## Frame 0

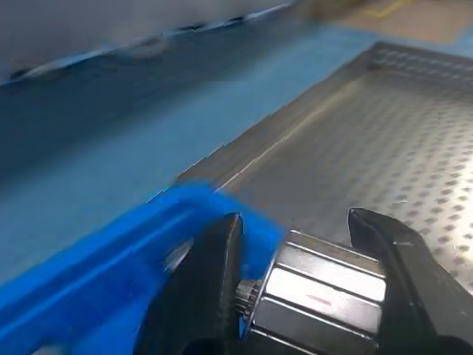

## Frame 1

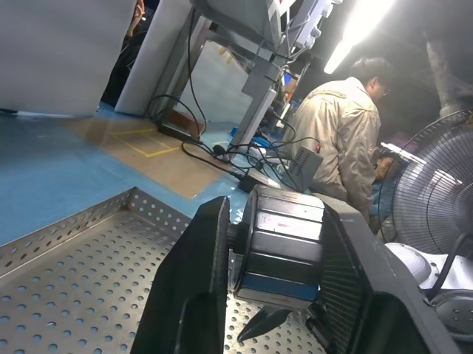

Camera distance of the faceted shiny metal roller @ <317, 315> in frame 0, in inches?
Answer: Around 2.7 inches.
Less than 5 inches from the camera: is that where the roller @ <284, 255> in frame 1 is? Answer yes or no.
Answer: Yes.
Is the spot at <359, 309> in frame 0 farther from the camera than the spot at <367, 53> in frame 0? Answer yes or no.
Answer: No.
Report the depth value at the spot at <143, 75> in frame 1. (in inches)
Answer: Around 35.5 inches.
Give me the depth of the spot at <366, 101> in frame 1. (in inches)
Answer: Around 56.9 inches.
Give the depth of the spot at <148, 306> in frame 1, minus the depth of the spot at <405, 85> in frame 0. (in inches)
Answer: -17.1 inches.
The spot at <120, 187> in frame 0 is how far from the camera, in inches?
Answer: Around 14.1 inches.
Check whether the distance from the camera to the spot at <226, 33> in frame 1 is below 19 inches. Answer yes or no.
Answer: No.
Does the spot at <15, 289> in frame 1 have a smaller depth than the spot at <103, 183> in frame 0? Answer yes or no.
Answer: Yes.
